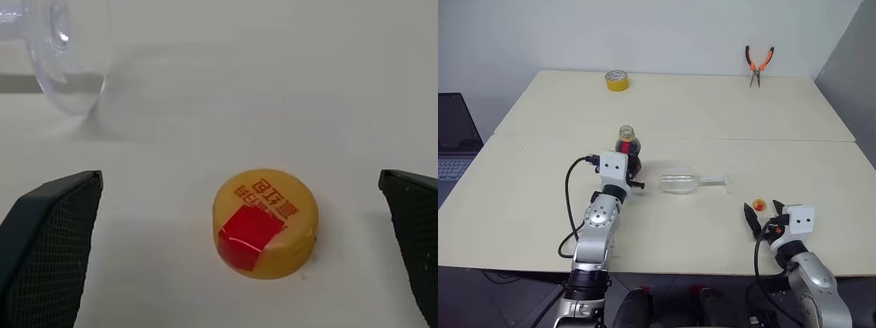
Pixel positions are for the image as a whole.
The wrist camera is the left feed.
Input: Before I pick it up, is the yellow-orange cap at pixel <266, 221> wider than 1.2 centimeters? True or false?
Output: True
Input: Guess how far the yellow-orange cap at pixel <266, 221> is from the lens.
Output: The yellow-orange cap at pixel <266, 221> sits about 107 millimeters away.
